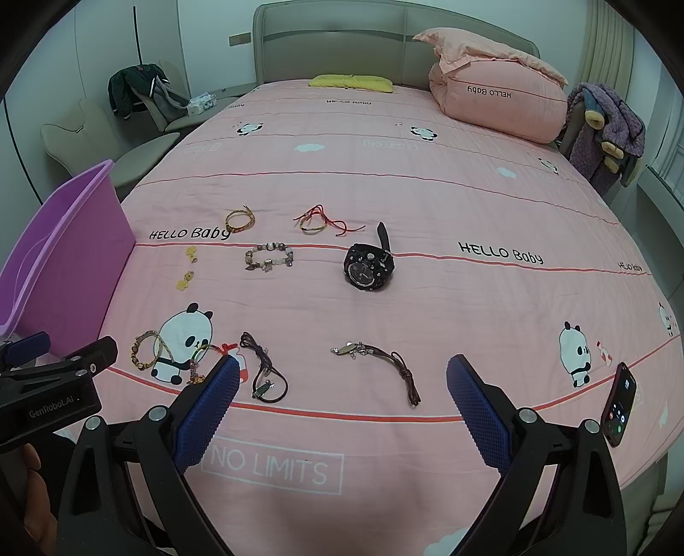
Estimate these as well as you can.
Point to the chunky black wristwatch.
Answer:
x=368, y=267
